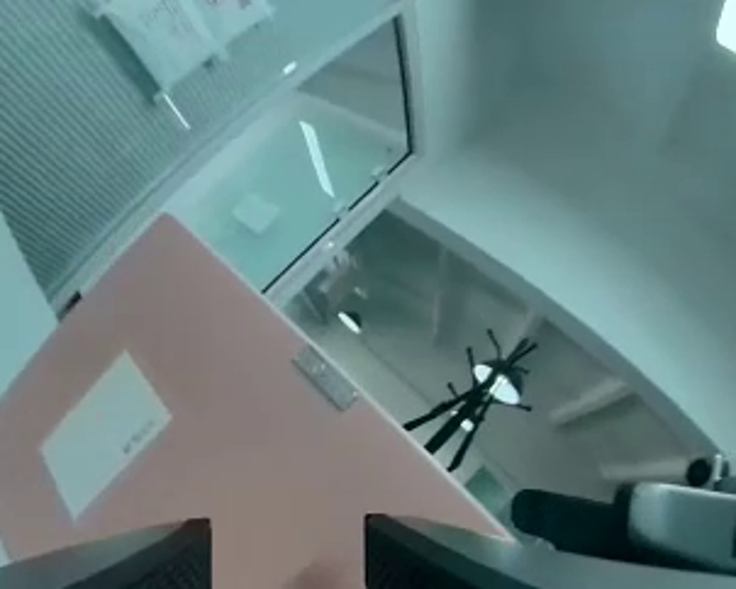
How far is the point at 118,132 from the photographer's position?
0.935 m

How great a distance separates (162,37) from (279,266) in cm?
135.7

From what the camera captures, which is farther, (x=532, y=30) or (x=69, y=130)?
(x=532, y=30)

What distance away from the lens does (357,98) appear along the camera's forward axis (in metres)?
2.287

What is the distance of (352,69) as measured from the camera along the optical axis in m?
2.009

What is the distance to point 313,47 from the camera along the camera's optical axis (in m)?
1.316

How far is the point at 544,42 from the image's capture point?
2087mm

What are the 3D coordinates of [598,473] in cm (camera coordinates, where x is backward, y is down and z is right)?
(-452.7, 233.5, 328.4)

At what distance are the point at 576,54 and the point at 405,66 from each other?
3.738 ft

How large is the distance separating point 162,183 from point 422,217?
63.37 inches

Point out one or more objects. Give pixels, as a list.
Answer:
- white label [110,432]

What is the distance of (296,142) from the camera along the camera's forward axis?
8.068ft

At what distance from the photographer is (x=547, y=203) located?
89.23 inches

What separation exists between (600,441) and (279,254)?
4432mm

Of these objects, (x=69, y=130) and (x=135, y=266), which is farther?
(x=69, y=130)

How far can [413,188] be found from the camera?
2.403m

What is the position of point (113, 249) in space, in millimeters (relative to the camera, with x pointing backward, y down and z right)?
(-1107, -184, -888)

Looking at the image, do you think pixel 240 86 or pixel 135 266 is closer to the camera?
pixel 135 266
